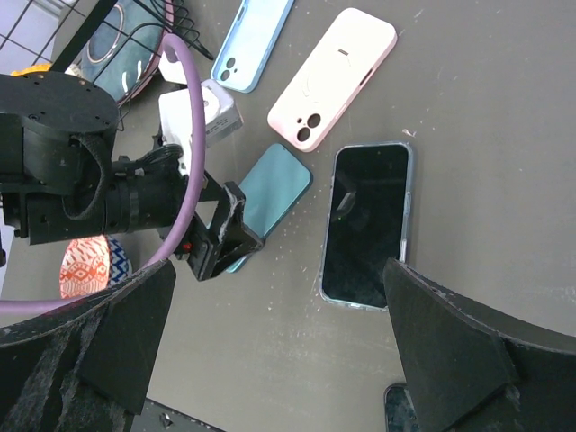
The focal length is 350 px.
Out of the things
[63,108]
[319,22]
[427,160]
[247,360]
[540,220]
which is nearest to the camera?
[63,108]

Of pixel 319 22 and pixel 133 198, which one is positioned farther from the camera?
pixel 319 22

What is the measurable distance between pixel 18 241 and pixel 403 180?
0.75 metres

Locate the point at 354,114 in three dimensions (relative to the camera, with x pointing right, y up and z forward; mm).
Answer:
(67, 106, 357)

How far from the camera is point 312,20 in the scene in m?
0.41

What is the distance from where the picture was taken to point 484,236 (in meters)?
0.28

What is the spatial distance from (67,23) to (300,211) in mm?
749

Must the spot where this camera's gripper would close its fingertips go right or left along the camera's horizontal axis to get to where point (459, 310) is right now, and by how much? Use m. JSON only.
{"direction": "right", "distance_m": 0.049}

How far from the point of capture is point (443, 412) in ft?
0.31

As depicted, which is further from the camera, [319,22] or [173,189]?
[319,22]

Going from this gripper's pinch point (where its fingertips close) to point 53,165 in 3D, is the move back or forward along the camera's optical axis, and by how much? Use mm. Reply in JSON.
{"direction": "forward", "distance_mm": 54}

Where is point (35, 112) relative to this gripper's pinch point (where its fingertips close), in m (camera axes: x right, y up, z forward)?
(-0.130, 0.077, 0.036)

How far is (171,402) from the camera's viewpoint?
0.42m

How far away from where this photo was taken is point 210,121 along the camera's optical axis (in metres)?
0.26

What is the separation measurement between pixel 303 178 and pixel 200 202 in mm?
152

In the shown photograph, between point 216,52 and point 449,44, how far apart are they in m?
0.30

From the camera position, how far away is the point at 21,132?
18.9 cm

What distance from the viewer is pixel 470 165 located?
11.49 inches

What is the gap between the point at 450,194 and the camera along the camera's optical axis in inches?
11.64

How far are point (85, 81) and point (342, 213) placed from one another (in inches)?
8.90

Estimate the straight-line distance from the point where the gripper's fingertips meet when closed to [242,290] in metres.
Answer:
0.25

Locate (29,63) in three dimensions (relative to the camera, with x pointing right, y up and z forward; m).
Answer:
(-0.574, 0.345, 0.773)

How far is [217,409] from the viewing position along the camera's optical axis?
1.252 feet

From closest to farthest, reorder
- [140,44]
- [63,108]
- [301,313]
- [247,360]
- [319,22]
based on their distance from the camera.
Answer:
[63,108] → [301,313] → [247,360] → [319,22] → [140,44]

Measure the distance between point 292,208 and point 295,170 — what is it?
40 millimetres

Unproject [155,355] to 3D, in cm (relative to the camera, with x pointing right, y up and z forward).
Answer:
(-4.8, -5.0, 12.8)
